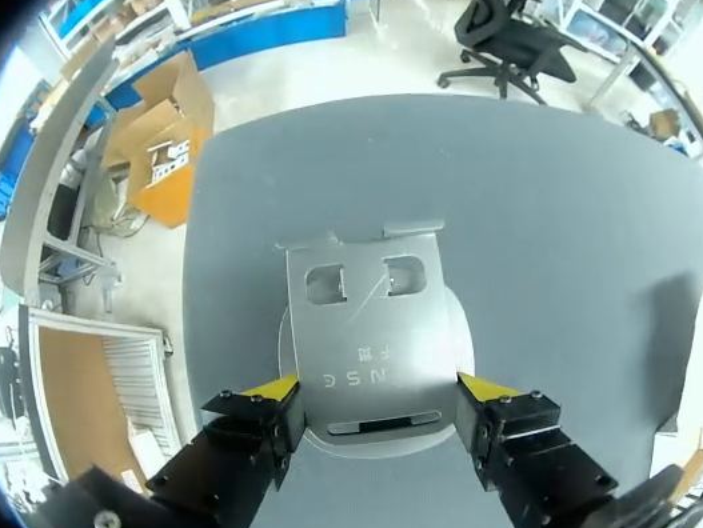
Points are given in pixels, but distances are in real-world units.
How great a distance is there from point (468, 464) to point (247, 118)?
1.554 metres

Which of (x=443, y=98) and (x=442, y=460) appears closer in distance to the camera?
(x=442, y=460)

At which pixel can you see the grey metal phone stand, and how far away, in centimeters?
(364, 310), 10.6 centimeters

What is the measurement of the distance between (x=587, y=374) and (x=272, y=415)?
0.858 ft

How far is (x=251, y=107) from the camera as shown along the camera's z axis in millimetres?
1271

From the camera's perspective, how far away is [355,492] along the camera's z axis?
0.542ft

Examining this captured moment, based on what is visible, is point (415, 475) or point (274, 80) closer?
point (415, 475)

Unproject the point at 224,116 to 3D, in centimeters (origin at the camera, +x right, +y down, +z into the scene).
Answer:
(-71.0, -80.5, 127.2)

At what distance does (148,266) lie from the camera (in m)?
1.052

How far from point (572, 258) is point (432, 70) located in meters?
1.561

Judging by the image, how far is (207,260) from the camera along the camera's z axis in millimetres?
225

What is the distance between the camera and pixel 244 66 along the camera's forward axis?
1404mm

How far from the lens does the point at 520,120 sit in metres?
0.250

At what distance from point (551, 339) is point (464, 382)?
0.158 meters

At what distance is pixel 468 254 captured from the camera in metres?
0.212

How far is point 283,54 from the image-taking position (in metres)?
1.404

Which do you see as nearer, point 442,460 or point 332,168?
point 442,460

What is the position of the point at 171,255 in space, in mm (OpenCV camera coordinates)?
(-797, -48, 1053)
